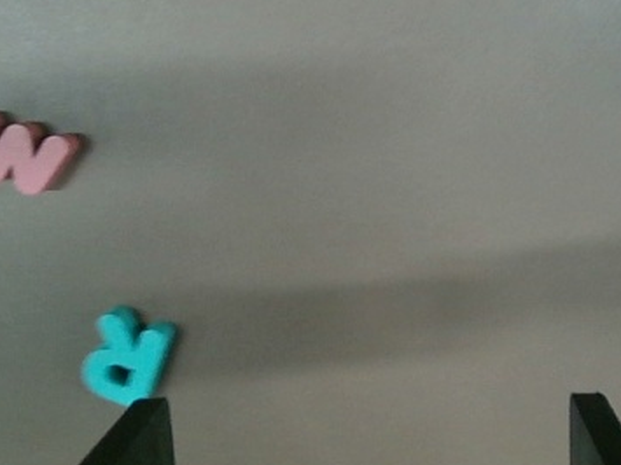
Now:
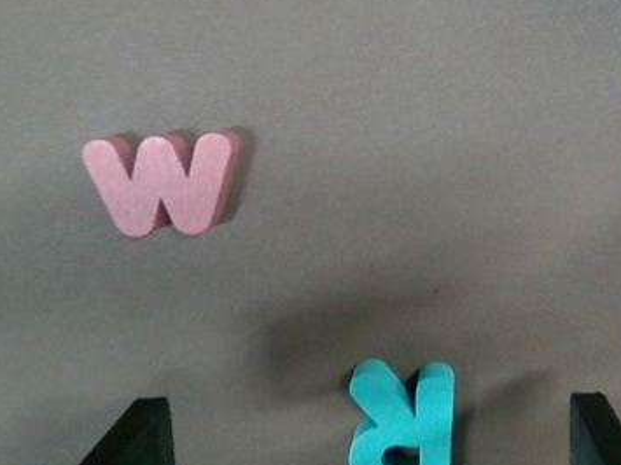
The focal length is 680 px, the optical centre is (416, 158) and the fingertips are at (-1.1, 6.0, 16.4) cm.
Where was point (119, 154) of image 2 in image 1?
out of view
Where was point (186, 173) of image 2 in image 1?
[34, 153]
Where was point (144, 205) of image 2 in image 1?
out of view
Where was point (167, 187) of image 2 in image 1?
[18, 158]
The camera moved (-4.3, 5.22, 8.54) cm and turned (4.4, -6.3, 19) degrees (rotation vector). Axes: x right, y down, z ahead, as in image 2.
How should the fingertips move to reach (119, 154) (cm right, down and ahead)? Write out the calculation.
Match in image 1: out of view, so can't triangulate
Depth by eye ~ 16.0 cm
Right of the camera = (x - centre x) * depth / focal length = (119 - 416) * 16.0 / 680 = -7.0 cm
Down from the camera = (y - centre y) * depth / focal length = (154 - 158) * 16.0 / 680 = -0.1 cm
From the fingertips = (right, down, depth) - fingertips = (-7.0, -0.1, 16.0) - (-1.1, 6.0, 16.4) = (-5.9, -6.1, -0.4) cm
Is that point where the fingertips would close? no
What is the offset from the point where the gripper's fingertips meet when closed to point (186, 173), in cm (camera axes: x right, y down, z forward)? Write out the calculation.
Match in image 1: (34, 153)
Lens distortion: small
Corrected for the turn = (34, 153) rotated by (-4.4, 6.3, -19) degrees = (149, 311)
Parallax in y = 311 - 173 = 138 px
Pixels from centre = 311 - 158 = 153 px
Depth = (focal length * move down - pixels from centre * move ahead) / parallax = (680 * 5.22 - 153 * 8.54) / 138 = (3549.6 - 1306.62) / 138 = 2242.98 / 138 = 16.3 cm
Right of the camera = (x - centre x) * depth / focal length = (186 - 416) * 16.3 / 680 = -5.5 cm
Down from the camera = (y - centre y) * depth / focal length = (173 - 158) * 16.3 / 680 = 0.4 cm
From the fingertips = (right, down, depth) - fingertips = (-5.5, 0.4, 16.3) - (-1.1, 6.0, 16.4) = (-4.4, -5.6, -0.1) cm
Is that point where the fingertips would close? no
